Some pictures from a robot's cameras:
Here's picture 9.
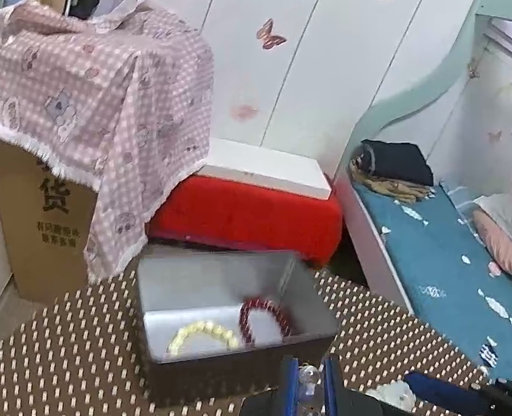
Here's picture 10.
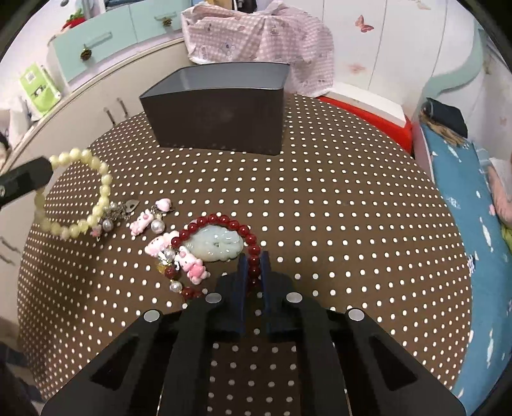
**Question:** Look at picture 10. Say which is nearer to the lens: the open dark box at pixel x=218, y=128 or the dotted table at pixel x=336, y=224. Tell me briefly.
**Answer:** The dotted table is closer to the camera.

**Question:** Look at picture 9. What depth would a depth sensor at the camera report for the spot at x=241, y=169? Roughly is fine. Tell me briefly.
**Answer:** 1.3 metres.

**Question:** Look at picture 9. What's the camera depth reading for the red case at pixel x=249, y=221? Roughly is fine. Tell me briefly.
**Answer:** Maybe 1.4 metres.

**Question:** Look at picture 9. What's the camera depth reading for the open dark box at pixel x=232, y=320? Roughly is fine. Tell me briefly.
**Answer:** That's 0.3 metres.

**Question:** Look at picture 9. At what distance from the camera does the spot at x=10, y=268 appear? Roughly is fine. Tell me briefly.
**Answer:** The spot at x=10, y=268 sits about 1.0 metres away.

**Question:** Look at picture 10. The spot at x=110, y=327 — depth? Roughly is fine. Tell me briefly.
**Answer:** Approximately 0.1 metres.

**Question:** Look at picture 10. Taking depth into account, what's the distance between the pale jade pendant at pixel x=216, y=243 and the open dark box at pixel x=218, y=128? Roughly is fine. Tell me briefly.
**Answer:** ~0.1 metres

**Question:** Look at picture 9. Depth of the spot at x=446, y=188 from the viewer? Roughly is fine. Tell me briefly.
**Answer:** It's roughly 1.7 metres from the lens.

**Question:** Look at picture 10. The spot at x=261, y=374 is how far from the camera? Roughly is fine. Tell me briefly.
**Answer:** Somewhere near 0.1 metres.

